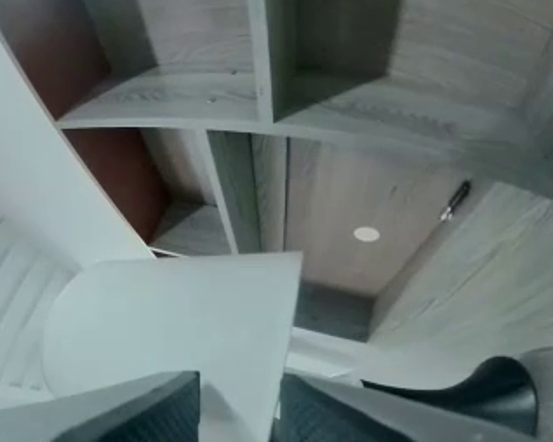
**Question:** distance from the point at (32, 33) to the point at (211, 209), in m?
**Answer:** 0.437 meters

**Question:** Judging from the image, how far is the point at (308, 60) from the point at (305, 314), in m?
**Answer:** 0.635 meters

**Question:** Looking at this photo, what's the depth of the point at (211, 209), in m?
**Answer:** 0.558 meters

**Question:** The point at (6, 160) vs the point at (308, 60): is the first one farther from the camera? Return a boolean.
**Answer:** true

**Question:** Please report the distance between the lens and the point at (32, 33). Answer in m.
**Answer:** 0.187 meters

**Question:** Could you estimate how far the point at (162, 9) is from the camera, in m?
**Answer:** 0.249 meters

**Question:** Farther one, the point at (214, 166) or the point at (305, 314)?
**Answer:** the point at (305, 314)

